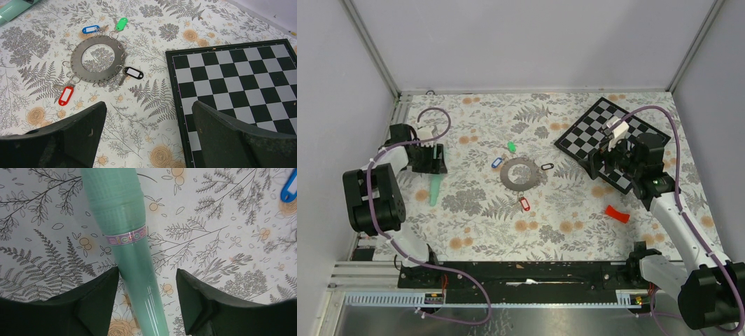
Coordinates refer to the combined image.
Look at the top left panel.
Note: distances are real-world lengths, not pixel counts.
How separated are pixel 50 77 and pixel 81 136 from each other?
0.347m

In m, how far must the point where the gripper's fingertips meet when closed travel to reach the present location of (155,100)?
0.202

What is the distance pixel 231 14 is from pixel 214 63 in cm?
19.7

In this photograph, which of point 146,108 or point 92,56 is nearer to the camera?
point 146,108

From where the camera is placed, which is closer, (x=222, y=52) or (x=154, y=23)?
(x=222, y=52)

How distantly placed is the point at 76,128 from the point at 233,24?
483mm

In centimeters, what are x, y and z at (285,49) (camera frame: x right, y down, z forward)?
(33.8, -9.0, 37.4)

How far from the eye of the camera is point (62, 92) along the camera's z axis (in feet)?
1.166

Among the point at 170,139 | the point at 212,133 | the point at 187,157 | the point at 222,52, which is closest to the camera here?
the point at 212,133

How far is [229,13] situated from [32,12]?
23.14 inches

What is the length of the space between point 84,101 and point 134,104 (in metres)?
0.115

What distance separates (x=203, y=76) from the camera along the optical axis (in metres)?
0.348

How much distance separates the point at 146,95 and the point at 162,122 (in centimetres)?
7.2

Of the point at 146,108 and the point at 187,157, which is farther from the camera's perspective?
the point at 146,108

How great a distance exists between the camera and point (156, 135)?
12.69 inches

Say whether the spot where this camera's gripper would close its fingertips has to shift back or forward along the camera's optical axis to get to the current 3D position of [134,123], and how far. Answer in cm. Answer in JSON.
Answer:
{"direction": "forward", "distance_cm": 18.2}

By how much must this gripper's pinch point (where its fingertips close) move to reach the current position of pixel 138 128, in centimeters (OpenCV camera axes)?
(-2.3, 7.3, 17.9)

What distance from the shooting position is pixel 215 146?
3.96 inches

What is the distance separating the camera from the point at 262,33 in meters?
0.418

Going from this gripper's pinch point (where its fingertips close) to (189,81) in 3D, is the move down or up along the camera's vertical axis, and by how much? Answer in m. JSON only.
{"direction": "up", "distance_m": 0.028}

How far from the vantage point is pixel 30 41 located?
41.0cm

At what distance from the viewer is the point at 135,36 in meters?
0.415

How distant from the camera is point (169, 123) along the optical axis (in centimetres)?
33.1

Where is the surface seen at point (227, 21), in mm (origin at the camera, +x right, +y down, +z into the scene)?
(223, -184, 433)

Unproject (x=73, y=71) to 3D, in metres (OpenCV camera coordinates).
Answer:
(-0.189, -0.034, 0.373)

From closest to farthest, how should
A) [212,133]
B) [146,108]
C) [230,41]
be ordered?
[212,133] → [146,108] → [230,41]

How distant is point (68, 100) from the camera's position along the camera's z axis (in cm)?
35.0
